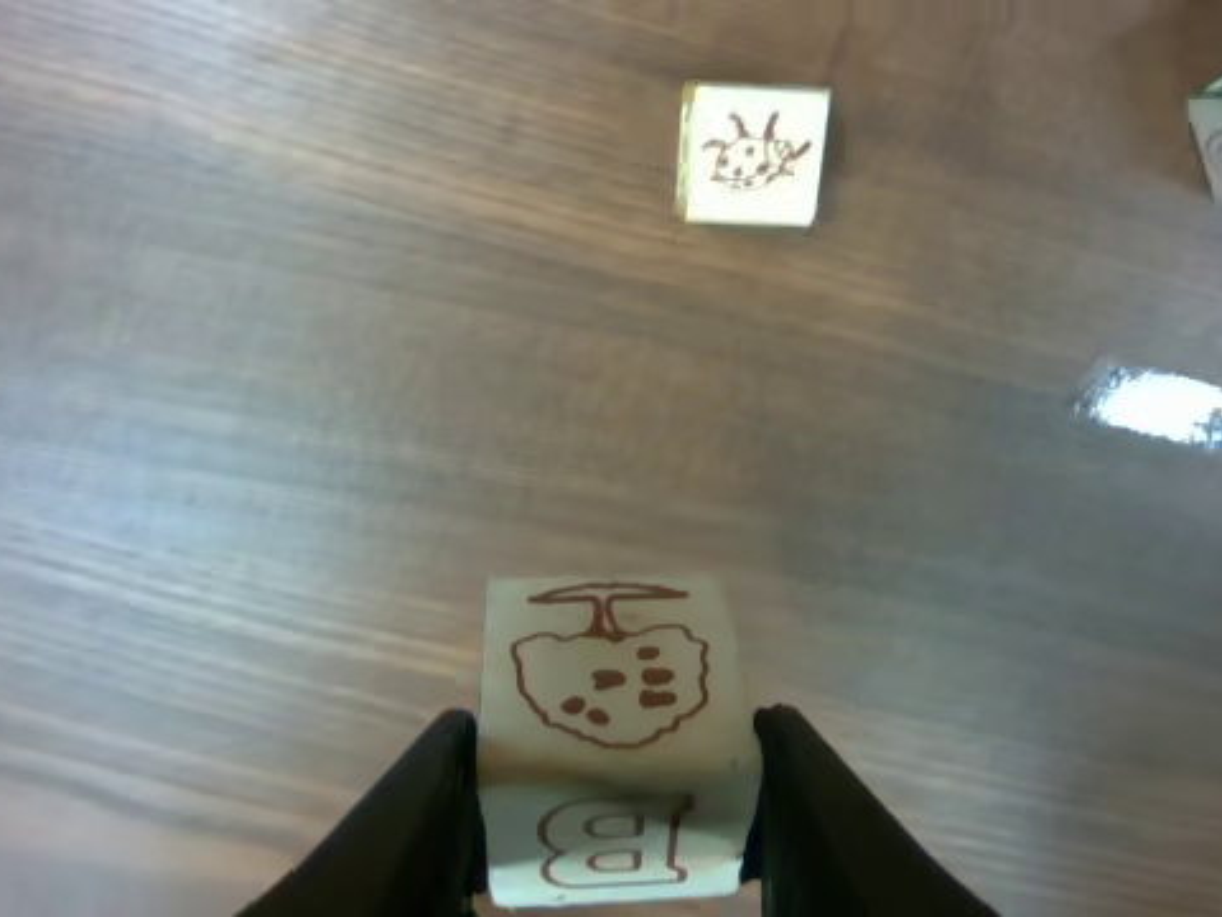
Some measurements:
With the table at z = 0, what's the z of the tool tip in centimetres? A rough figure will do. roughly 16 cm
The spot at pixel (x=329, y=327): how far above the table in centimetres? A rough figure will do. roughly 0 cm
